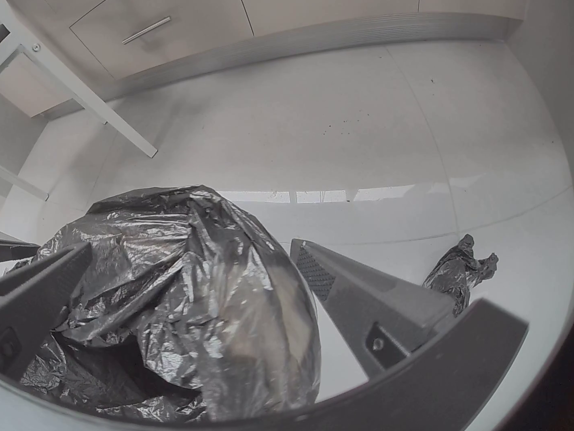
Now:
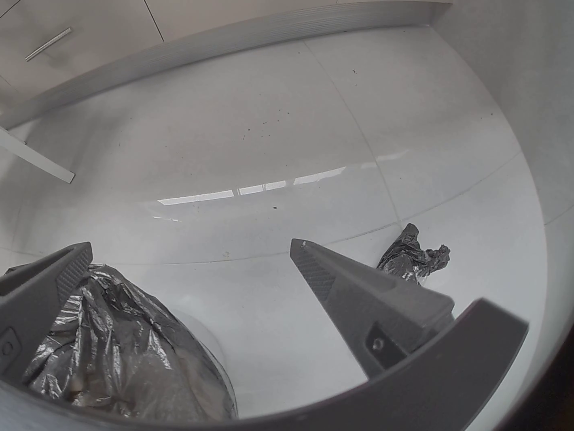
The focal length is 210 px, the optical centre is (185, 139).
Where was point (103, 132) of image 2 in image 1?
[187, 115]
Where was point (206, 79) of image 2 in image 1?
[290, 76]
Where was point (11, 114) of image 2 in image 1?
[99, 91]
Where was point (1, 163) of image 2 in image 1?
[81, 135]
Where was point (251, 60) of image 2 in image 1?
[334, 61]
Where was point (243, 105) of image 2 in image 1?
[325, 103]
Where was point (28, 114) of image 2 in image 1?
[114, 94]
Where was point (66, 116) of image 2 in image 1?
[150, 98]
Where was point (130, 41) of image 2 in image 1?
[223, 34]
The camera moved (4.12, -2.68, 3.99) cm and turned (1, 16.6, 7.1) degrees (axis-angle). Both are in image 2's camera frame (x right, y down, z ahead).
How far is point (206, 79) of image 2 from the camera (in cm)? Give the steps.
Match in image 1: (290, 76)
Lens distortion: too large to triangulate
Depth by eye ≈ 48.5 cm
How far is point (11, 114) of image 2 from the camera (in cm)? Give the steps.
Match in image 1: (99, 91)
Lens distortion: too large to triangulate
Depth by eye ≈ 66.0 cm
